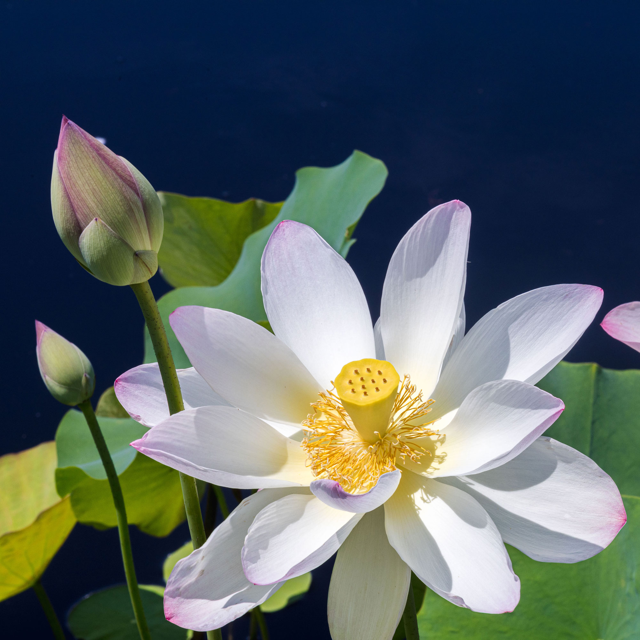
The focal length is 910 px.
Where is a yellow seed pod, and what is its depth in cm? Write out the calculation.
Position in the image: (368, 395)
Edge pixels: (364, 357), (373, 441)
Span in the image = sqrt((373 - 364)^2 + (441 - 357)^2) = 84 px
Actual span: about 3.8 cm
Distance from the camera = focal length * actual span / span in the image = 910 * 3.8 / 84 = 41.2 cm
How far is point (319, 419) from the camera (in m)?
0.434
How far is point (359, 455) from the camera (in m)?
0.431
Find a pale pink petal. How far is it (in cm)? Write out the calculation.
Position in the image: (426, 292)
Edge pixels: (412, 380), (447, 202)
Span in the image = sqrt((447 - 412)^2 + (380 - 202)^2) = 181 px
Actual span: about 8.1 cm
Distance from the camera = focal length * actual span / span in the image = 910 * 8.1 / 181 = 40.7 cm
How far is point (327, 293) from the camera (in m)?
0.415
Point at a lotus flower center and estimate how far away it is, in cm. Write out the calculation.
Position in the image: (366, 425)
Edge pixels: (321, 476), (407, 375)
Span in the image = sqrt((407 - 321)^2 + (476 - 375)^2) = 133 px
Actual span: about 6.2 cm
Distance from the camera = focal length * actual span / span in the image = 910 * 6.2 / 133 = 42.4 cm
